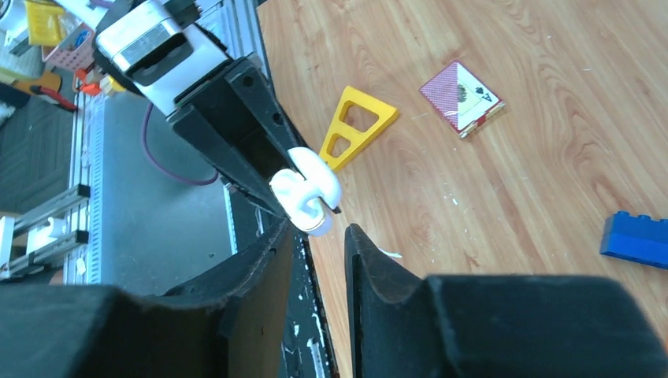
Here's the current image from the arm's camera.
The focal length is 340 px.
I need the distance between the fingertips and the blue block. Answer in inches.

13.4

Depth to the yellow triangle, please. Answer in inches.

20.2

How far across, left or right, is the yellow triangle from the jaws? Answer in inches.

right 1.6

